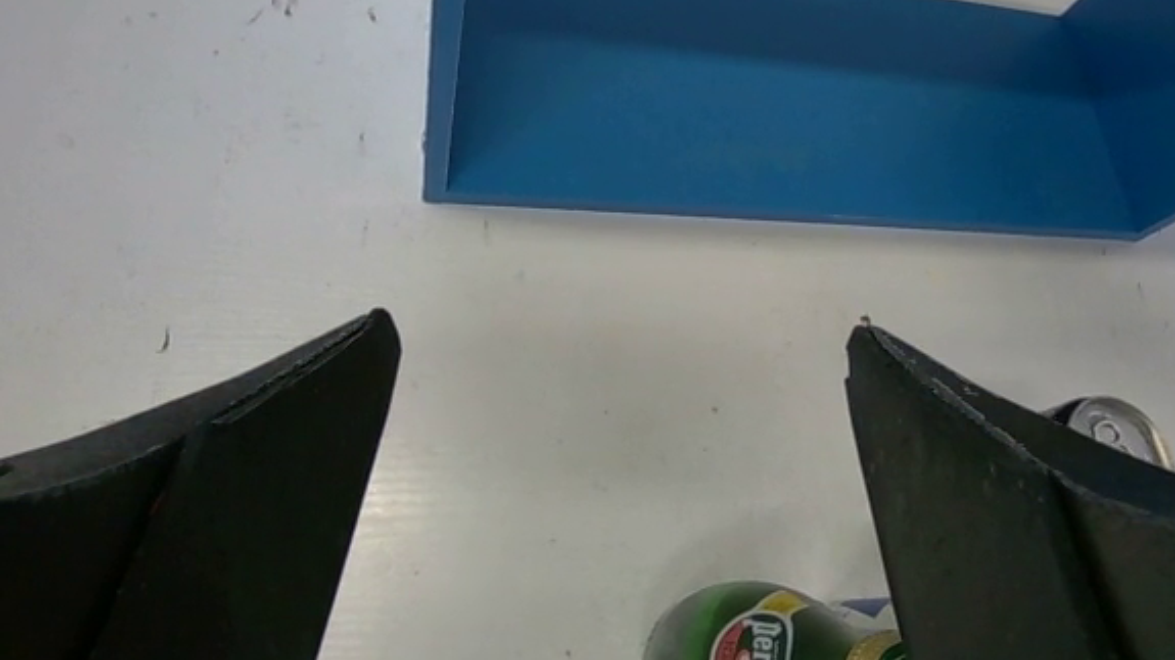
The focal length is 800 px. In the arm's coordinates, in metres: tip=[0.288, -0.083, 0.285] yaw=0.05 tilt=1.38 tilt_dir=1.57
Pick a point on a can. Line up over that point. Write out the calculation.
Can: pixel (1110, 421)
Spot straight below the gripper: (476, 536)
Gap right in the picture ≈ 0.243 m
Gap up in the picture ≈ 0.039 m
Picture right, in the arm's axes = (cos(yaw), sin(yaw)) = (cos(0.05), sin(0.05)) = (0.999, 0.050)
Picture up, in the arm's axes = (-sin(yaw), cos(yaw)) = (-0.050, 0.999)
Move = gap right * picture right + gap up * picture up = 0.243 * (0.999, 0.050) + 0.039 * (-0.050, 0.999) = (0.241, 0.051) m
New position = tip + move = (0.288, -0.083) + (0.241, 0.051) = (0.529, -0.032) m
Length of the move = sqrt(0.241^2 + 0.051^2) = 0.246 m
Lined up before moving (within 0.02 m)? 0.246 >= 0.02, so no
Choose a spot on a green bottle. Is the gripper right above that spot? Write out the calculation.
Green bottle: pixel (746, 656)
Spot straight below the gripper: (476, 536)
Gap right in the picture ≈ 0.090 m
Gap up in the picture ≈ -0.051 m
Picture right, in the arm's axes = (cos(yaw), sin(yaw)) = (cos(0.05), sin(0.05)) = (0.999, 0.050)
Picture up, in the arm's axes = (-sin(yaw), cos(yaw)) = (-0.050, 0.999)
Move = gap right * picture right + gap up * picture up = 0.090 * (0.999, 0.050) + (-0.051) * (-0.050, 0.999) = (0.092, -0.046) m
New position = tip + move = (0.288, -0.083) + (0.092, -0.046) = (0.380, -0.129) m
Length of the move = sqrt(0.092^2 + (-0.046)^2) = 0.103 m
Lined up (within 0.02 m)? 0.103 >= 0.02, so no
